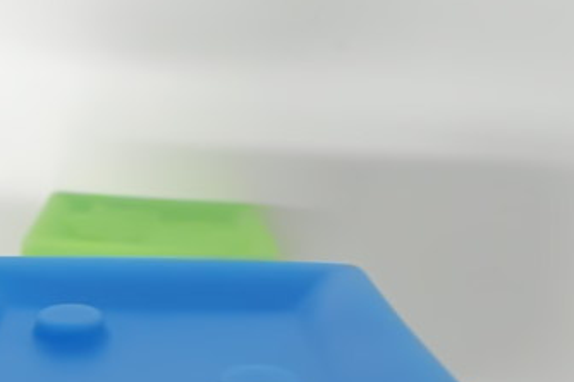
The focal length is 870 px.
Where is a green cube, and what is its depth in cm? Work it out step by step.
Position in the image: (78, 224)
Edge pixels: (35, 224), (267, 227)
Size in pixels = sqrt((267 - 35)^2 + (227 - 224)^2) = 232 px
Actual size: about 5.8 cm
Depth = focal length * actual size / size in pixels = 870 * 5.8 / 232 = 21.8 cm
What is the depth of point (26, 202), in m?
0.227
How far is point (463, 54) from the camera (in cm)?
21.5
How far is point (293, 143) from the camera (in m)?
0.222
